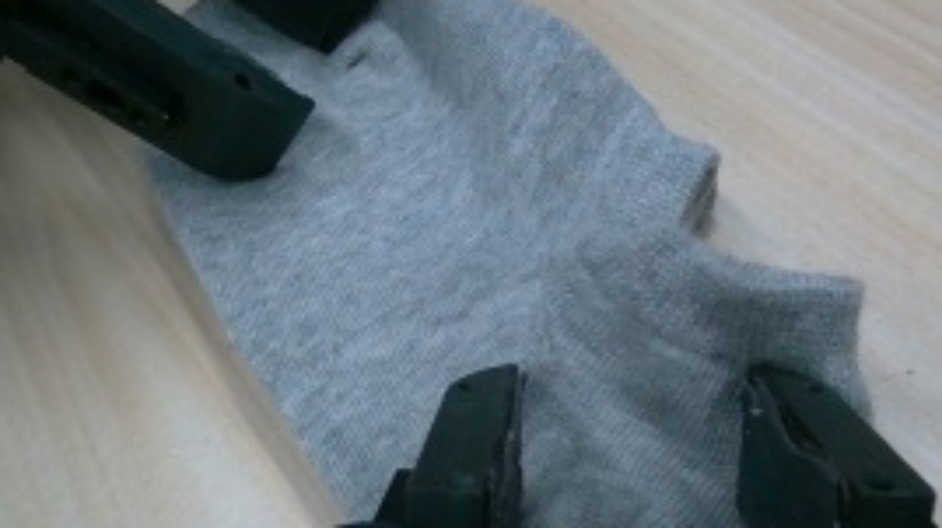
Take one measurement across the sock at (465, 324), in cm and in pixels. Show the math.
Actual size ≈ 6.9 cm
Edge pixels: (327, 478), (656, 115)
Size in pixels = √((656 - 327)² + (478 - 115)²) = 490 px
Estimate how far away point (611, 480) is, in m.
0.093
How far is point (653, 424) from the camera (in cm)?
9.6
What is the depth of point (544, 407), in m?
0.099
